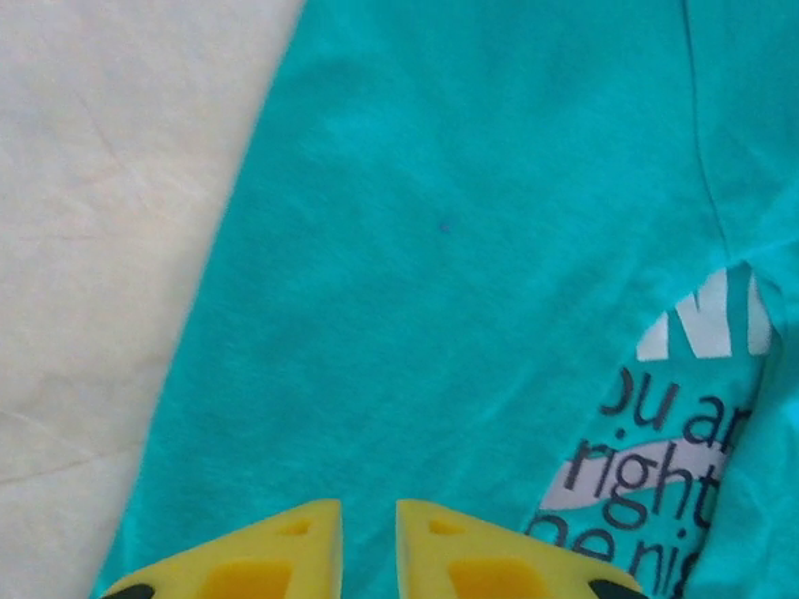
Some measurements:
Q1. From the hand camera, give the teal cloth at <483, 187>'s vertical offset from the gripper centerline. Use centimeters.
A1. 5 up

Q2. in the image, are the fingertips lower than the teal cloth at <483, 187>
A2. yes

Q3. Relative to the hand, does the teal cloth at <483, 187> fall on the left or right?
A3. right

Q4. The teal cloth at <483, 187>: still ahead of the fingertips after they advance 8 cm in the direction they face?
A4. no

